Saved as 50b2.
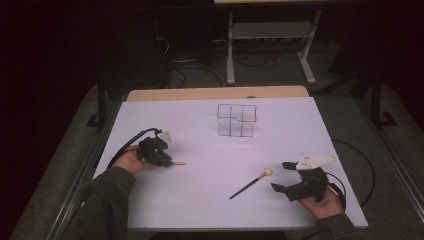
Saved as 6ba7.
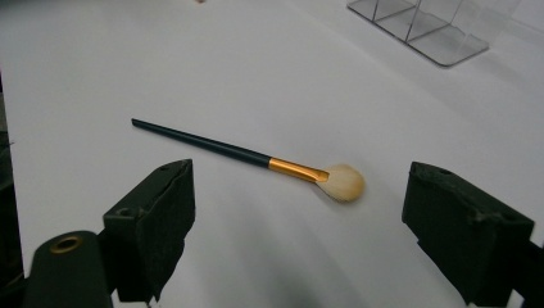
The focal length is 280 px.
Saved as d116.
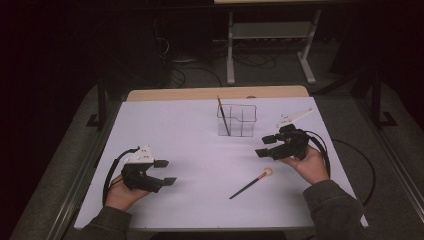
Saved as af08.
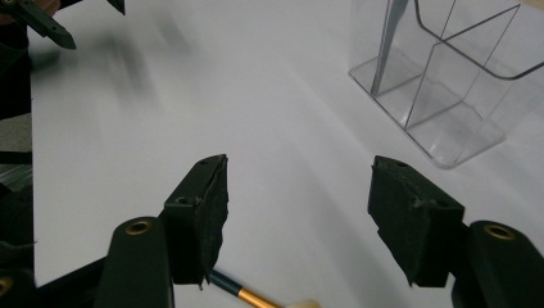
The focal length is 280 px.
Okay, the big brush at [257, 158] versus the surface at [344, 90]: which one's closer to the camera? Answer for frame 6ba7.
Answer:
Going with the big brush at [257, 158].
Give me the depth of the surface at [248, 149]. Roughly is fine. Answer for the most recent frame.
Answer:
24 cm or so.
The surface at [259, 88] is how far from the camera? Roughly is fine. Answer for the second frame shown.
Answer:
Close to 22 cm.
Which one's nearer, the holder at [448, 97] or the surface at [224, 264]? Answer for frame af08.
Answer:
The holder at [448, 97].
